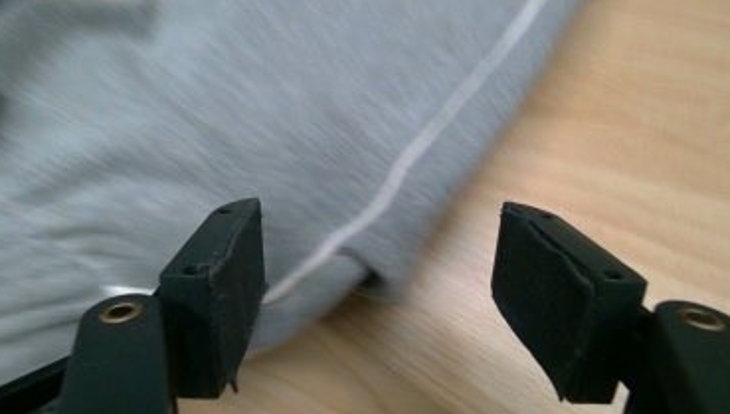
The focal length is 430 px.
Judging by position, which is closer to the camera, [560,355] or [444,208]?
[560,355]

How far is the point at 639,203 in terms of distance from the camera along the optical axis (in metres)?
0.150

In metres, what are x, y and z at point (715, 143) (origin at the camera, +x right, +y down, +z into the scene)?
(0.127, -0.023, 0.162)

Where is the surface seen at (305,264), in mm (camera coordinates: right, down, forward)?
(-17, 16, 121)

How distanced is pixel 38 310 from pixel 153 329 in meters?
0.086

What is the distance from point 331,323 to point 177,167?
80mm

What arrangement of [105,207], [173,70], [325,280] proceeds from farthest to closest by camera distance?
[173,70]
[105,207]
[325,280]

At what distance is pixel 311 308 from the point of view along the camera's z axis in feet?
0.382

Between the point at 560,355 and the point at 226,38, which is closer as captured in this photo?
the point at 560,355

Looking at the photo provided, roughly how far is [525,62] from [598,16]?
0.056 metres

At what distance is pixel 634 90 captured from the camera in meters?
0.176

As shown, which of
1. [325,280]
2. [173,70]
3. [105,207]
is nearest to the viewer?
[325,280]

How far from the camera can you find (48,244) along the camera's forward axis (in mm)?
132

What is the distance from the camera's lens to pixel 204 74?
17.3 cm

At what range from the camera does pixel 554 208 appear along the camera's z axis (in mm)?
150

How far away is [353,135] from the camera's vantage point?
15.9 cm

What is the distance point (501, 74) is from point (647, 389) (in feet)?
0.431

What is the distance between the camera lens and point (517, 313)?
0.091 metres

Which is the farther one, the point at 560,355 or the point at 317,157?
the point at 317,157

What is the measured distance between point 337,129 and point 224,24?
2.96 inches

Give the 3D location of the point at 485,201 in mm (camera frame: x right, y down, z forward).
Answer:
(42, -2, 151)

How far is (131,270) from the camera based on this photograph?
128 millimetres

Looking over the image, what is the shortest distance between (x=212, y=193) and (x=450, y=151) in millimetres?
84
